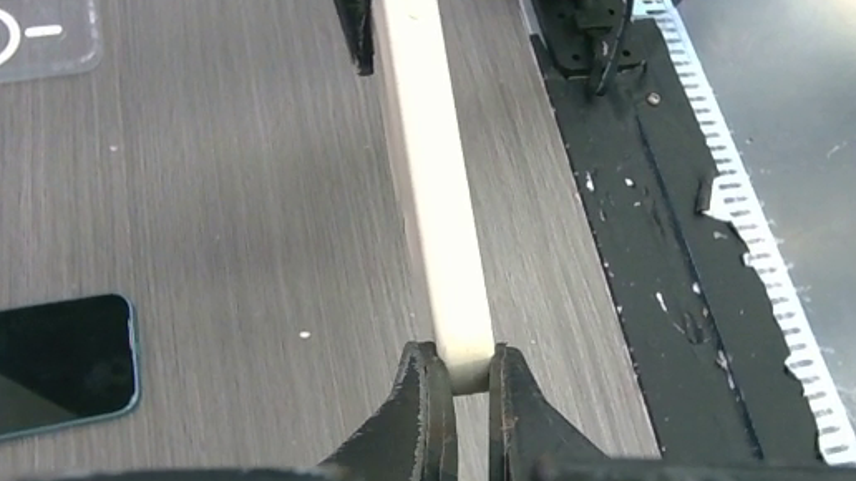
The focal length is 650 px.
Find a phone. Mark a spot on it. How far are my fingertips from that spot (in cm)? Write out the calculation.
Where the fingertips would meet: at (471, 363), depth ≈ 14.9 cm
Phone: at (55, 364), depth ≈ 34.4 cm
Forward = object depth - fingertip depth = 34.4 - 14.9 = 19.5 cm
Right of the fingertips ≈ -22.7 cm
Down from the fingertips ≈ 2.5 cm
Straight-line distance = √(forward² + right² + down²) = √(19.5² + (-22.7)² + 2.5²) = 30.0 cm
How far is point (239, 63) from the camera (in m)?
0.439
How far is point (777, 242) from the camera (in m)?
0.446
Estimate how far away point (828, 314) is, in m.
0.430
